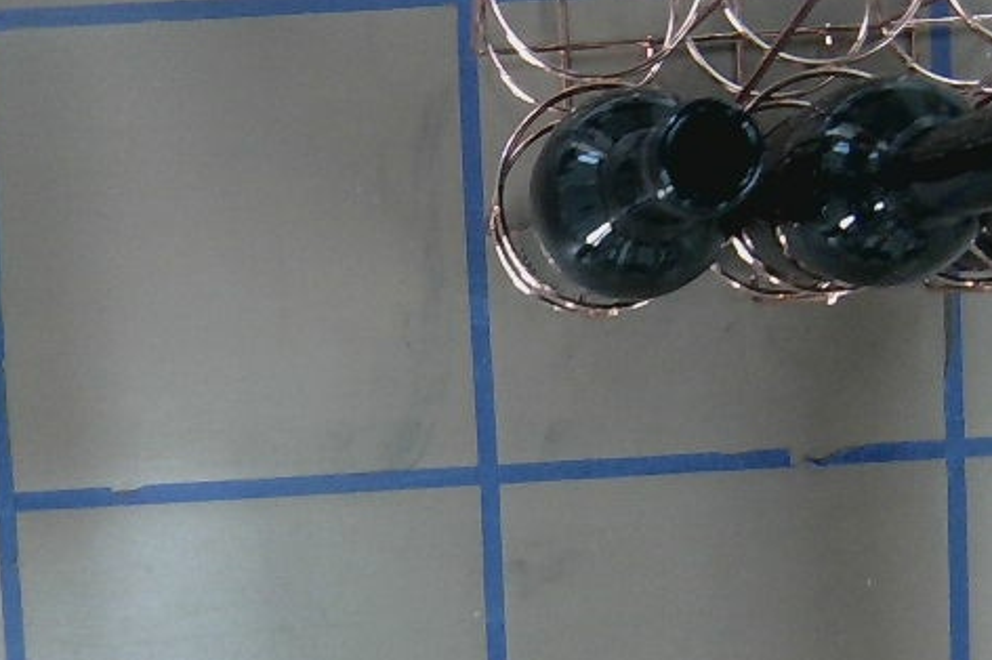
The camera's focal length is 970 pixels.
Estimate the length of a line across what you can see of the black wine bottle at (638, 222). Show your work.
Real span ≈ 7.0 cm
Endpoints: (626, 301), (658, 91)
Apparent span = √((658 - 626)² + (301 - 91)²) = 212 px
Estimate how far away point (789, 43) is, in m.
0.482
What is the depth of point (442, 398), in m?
0.489
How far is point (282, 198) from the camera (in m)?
0.484
